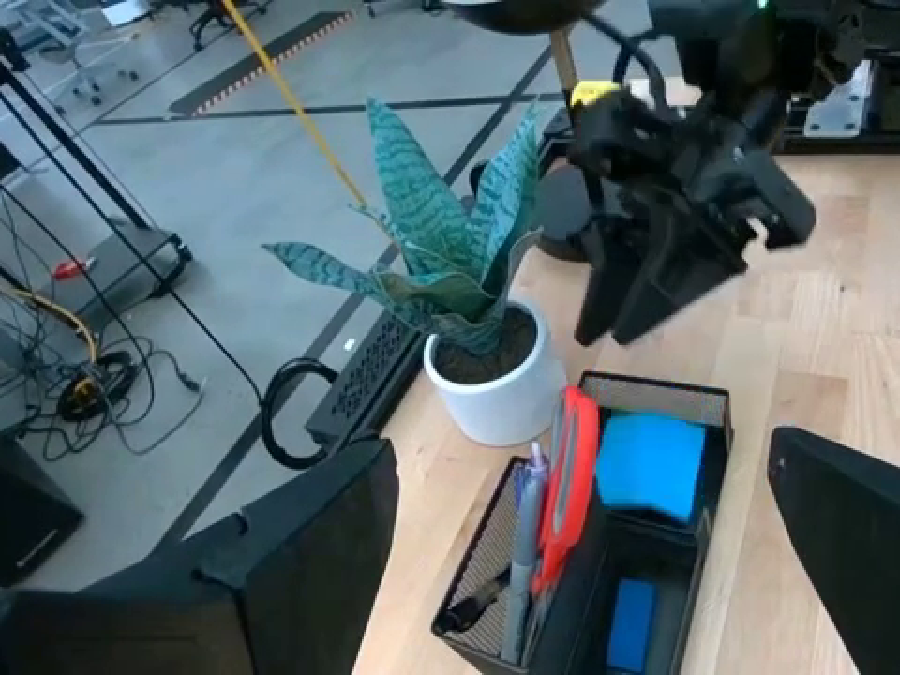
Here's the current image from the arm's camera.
Question: So is the small blue eraser seen at (636, 591) left of the fingers, or right of them?
1. right
2. left
Answer: 1.

Question: how much do we shift the wrist sideways to center the fingers on the organizer seen at (644, 546)
1. 6.3 cm to the left
2. 6.3 cm to the right
Answer: 2.

Question: How much approach distance remains between the fingertips and the organizer seen at (644, 546)?
1. 12.8 cm
2. 7.5 cm
3. 21.7 cm
Answer: 3.

Question: Before grasping, in my camera's picture, do I need to go up or down to point straight at the small blue eraser seen at (636, 591)?
1. up
2. down
Answer: 2.

Question: How far away along the pointing direction is the small blue eraser seen at (636, 591) from the gripper fingertips?
1. 5.0 cm
2. 19.7 cm
3. 10.0 cm
Answer: 2.

